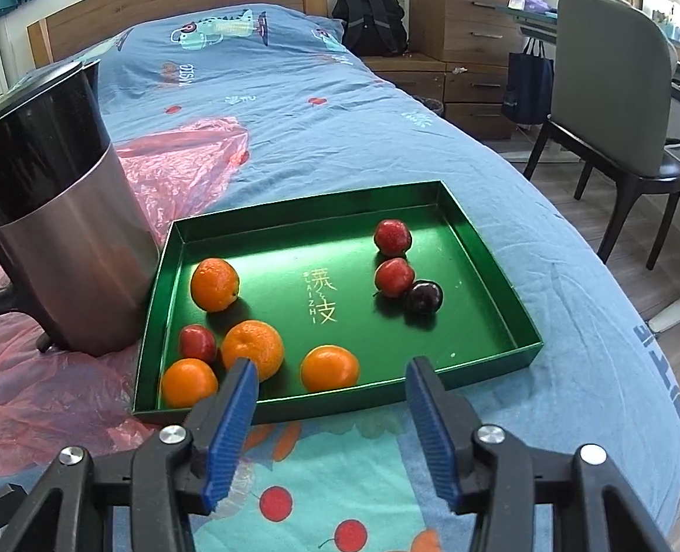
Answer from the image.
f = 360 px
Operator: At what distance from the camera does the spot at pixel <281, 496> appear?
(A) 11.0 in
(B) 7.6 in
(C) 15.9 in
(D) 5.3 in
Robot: B
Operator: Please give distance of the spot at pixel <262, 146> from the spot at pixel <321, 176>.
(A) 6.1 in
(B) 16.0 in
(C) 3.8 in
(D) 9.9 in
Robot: A
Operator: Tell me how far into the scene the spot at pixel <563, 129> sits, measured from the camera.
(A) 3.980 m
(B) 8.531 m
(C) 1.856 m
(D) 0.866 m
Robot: D
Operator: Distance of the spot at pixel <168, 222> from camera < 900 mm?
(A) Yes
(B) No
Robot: A
